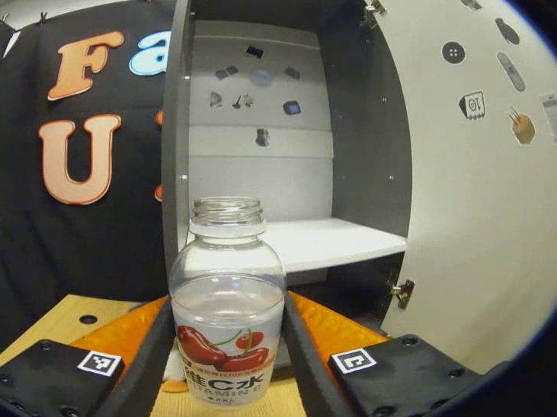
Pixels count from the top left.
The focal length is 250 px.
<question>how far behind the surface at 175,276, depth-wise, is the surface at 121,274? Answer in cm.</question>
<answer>The surface at 121,274 is farther by 52.4 centimeters.</answer>
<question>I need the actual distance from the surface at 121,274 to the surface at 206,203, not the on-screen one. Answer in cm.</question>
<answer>Roughly 73.4 centimeters in a straight line.</answer>
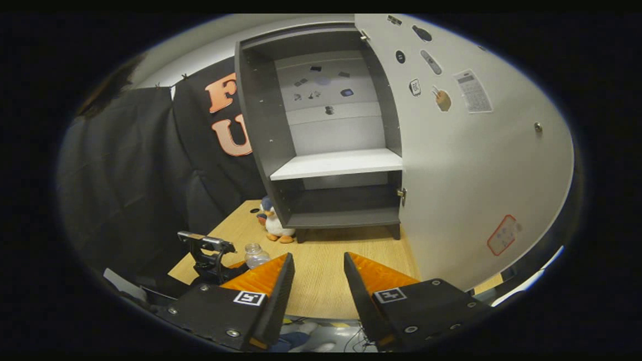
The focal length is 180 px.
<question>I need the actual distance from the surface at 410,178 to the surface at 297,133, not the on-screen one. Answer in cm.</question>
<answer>Roughly 56.0 centimeters in a straight line.</answer>
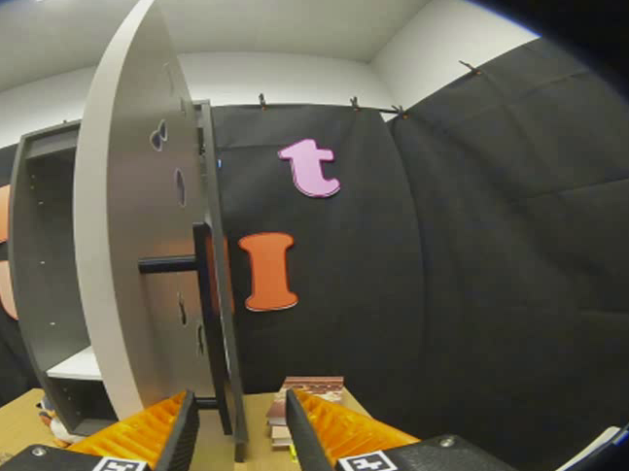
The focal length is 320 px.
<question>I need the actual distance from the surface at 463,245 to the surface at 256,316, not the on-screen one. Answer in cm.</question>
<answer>Roughly 82.6 centimeters in a straight line.</answer>
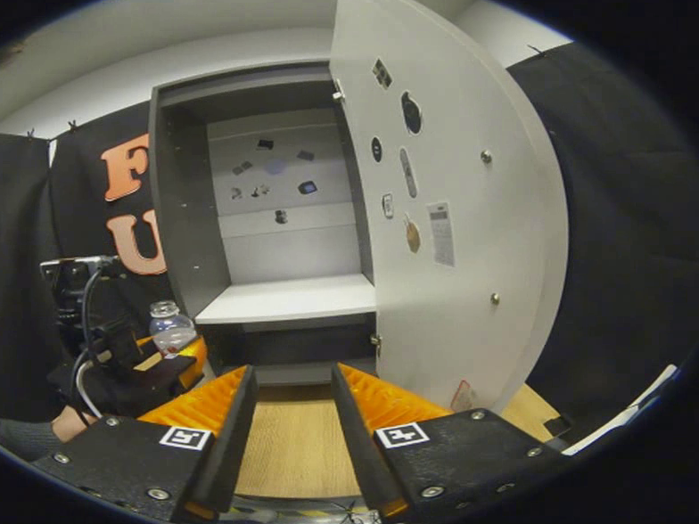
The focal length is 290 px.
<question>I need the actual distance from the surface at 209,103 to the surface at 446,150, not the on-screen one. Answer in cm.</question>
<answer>Roughly 61.7 centimeters in a straight line.</answer>
